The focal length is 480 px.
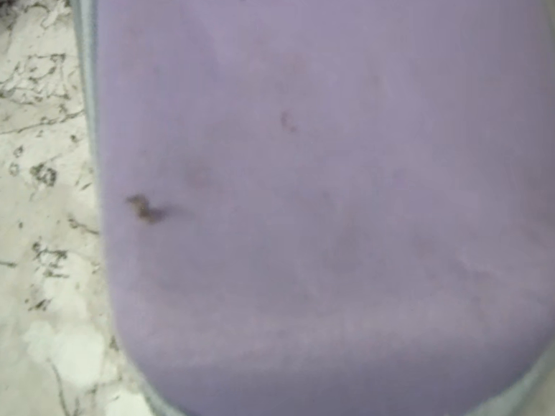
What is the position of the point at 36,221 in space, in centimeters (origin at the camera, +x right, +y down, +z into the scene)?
(-7.1, 0.3, 15.7)

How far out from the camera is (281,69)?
0.077m

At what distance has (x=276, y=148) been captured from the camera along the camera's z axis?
0.073 metres

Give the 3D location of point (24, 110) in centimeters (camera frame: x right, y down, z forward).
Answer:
(-8.1, -3.0, 17.1)

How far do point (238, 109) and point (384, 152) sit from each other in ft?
0.077

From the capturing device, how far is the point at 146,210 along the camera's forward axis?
0.073 meters

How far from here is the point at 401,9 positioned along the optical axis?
0.075 meters

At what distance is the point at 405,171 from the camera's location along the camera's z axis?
0.067 metres

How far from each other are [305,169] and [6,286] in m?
0.123

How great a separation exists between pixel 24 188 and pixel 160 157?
10.6 centimetres

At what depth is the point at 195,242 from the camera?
70 millimetres

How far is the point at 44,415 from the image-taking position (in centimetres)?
14.0

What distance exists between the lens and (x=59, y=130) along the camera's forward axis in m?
0.161

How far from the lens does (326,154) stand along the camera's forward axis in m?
0.071

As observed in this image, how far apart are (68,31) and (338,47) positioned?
0.405 feet

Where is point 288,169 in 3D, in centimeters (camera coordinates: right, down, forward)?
(0.2, -0.5, 7.2)
